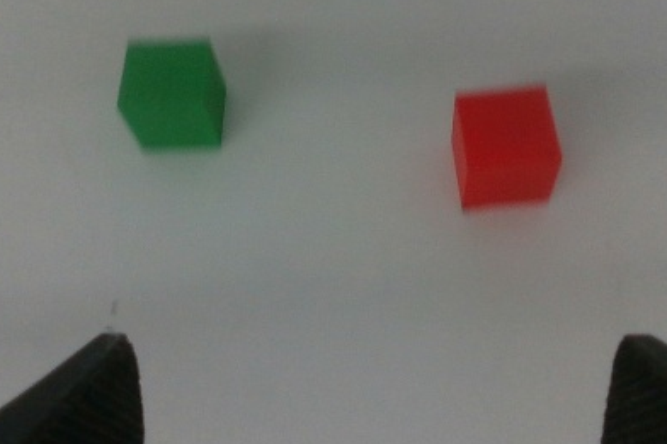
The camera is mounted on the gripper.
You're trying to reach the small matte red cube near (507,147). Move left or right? right
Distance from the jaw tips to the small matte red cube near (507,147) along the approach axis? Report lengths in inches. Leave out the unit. 11.4
